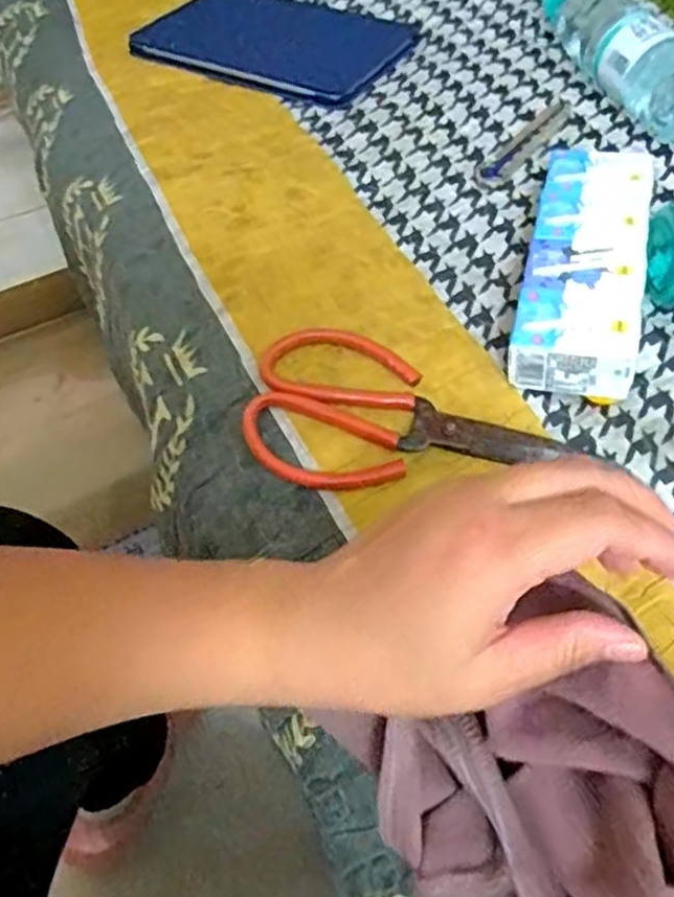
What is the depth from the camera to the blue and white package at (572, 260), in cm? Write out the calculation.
Edge pixels: (610, 153), (565, 394)
Real size parallel to the image plane ≈ 16.6 cm
Size in the image = √((610 − 565)² + (394 − 153)²) = 245 px
Focal length ≈ 740 px
Distance = focal length × real size ÷ size in the image = 740 × 16.6 ÷ 245 = 50.1 cm
